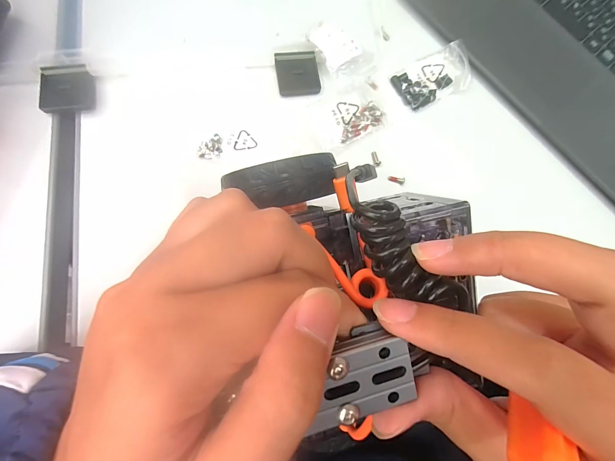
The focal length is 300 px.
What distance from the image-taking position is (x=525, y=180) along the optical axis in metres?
0.276

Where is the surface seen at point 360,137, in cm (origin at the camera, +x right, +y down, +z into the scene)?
(4.7, -8.3, 26.5)

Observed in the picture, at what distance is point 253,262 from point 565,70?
36.7cm

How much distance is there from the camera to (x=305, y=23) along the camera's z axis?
0.918 feet

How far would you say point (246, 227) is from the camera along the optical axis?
0.273 ft

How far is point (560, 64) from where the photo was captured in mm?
286

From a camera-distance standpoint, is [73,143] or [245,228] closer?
[245,228]

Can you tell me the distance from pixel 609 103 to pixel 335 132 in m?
0.266

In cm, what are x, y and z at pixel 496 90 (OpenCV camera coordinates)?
(17.7, -13.2, 27.8)

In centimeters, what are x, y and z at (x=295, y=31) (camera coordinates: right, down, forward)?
(-1.1, -18.6, 27.8)

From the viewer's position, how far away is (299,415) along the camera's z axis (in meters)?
0.068

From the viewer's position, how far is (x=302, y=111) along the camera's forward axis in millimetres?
252

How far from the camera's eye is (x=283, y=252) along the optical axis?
8.8 cm

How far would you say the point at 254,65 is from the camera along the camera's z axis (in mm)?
271

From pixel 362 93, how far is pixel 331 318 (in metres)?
0.245

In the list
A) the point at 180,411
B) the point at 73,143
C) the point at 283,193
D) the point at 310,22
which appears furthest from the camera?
the point at 310,22

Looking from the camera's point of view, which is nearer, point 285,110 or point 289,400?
point 289,400

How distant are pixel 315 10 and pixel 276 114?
123mm

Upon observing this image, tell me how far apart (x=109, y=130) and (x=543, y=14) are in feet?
1.398

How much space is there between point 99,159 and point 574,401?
0.311 meters

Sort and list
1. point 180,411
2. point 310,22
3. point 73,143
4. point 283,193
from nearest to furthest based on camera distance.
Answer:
point 180,411 < point 283,193 < point 73,143 < point 310,22

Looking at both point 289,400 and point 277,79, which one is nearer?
point 289,400

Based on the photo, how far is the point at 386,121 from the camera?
0.271m
